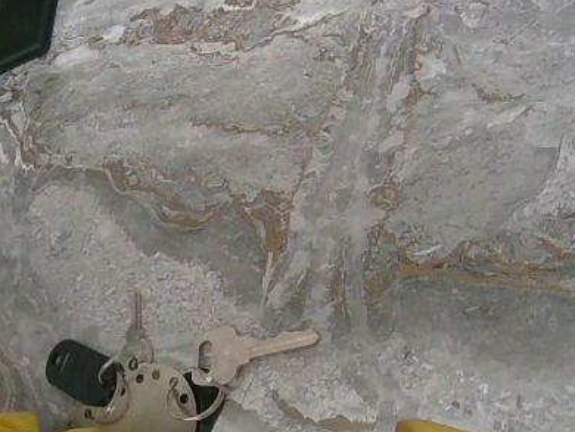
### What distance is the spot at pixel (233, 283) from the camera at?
That's 24.0 cm.

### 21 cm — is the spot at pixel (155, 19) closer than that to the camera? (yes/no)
no

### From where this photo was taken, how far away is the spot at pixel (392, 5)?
Maybe 26.5 cm.

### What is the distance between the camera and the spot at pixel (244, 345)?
About 22.6 cm from the camera.

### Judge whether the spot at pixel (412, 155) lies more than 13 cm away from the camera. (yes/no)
yes

